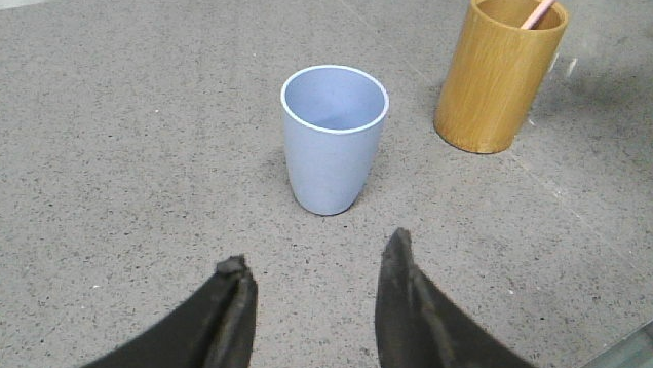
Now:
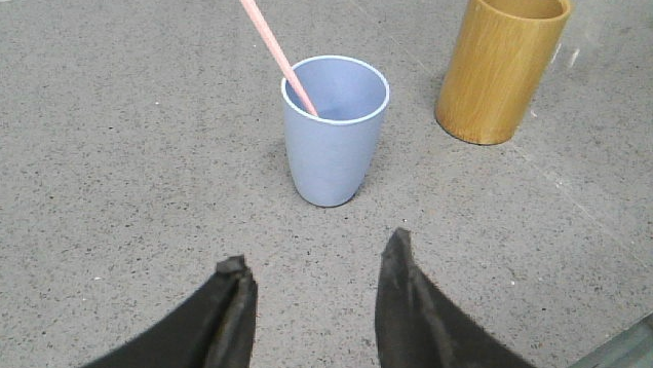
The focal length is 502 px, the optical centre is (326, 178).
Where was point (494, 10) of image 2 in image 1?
[492, 21]
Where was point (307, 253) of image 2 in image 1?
[306, 261]
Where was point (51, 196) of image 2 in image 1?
[51, 204]
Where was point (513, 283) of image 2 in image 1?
[512, 292]
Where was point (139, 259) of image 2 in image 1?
[137, 267]
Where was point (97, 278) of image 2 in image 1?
[95, 286]
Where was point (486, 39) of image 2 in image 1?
[484, 49]
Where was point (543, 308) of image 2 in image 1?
[542, 318]
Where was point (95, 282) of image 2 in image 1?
[94, 290]
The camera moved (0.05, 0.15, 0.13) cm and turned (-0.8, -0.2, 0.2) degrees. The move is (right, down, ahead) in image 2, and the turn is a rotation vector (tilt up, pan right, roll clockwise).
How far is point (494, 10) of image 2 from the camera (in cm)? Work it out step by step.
Match in image 1: (492, 21)
Lens distortion: small
Corrected for the turn = (492, 21) rotated by (0.8, 0.2, -0.2) degrees = (494, 12)
Disparity in y = 12 - 10 = 2 px, too small to triangulate
Estimated depth ≈ 40.1 cm
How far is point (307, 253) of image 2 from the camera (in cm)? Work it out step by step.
Match in image 1: (306, 261)
Lens distortion: small
Corrected for the turn = (306, 261) rotated by (0.8, 0.2, -0.2) degrees = (308, 254)
Disparity in x = 308 - 307 = 1 px, too small to triangulate
Estimated depth ≈ 39.0 cm
